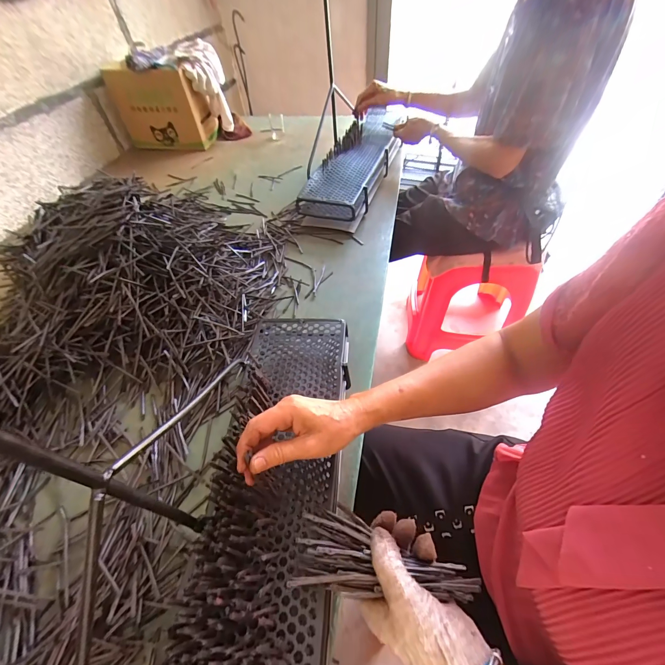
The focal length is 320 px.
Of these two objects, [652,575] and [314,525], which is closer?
[652,575]

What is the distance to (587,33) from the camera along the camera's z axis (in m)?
0.56

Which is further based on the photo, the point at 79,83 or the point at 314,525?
the point at 79,83

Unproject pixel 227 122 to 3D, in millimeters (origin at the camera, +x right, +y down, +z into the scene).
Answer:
(-404, -810, 1231)

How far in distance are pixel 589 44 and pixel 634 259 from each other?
0.63 metres

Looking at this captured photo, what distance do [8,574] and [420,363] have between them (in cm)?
116.9

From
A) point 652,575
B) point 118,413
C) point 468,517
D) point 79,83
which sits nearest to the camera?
point 652,575

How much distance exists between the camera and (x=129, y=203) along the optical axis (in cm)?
63.4

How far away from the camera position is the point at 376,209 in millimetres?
869

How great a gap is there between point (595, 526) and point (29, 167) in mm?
1451

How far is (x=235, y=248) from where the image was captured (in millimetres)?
741

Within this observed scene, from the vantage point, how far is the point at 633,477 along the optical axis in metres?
0.21

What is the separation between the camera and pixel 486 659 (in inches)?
9.60

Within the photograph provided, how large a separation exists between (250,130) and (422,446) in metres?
1.37

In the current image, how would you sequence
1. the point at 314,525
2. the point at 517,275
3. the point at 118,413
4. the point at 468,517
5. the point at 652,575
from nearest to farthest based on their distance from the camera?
the point at 652,575, the point at 314,525, the point at 468,517, the point at 118,413, the point at 517,275

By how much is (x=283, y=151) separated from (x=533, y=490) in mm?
1283

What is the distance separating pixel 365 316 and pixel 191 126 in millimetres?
1116

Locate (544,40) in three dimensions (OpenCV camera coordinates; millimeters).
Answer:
(393, -543, 593)

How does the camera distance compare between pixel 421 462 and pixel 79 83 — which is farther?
pixel 79 83

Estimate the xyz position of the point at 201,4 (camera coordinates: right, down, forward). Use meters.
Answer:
(-0.633, -1.591, 1.547)

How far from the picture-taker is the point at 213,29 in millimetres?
1861

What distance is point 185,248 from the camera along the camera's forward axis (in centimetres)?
60.6

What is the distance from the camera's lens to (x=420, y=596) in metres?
0.26
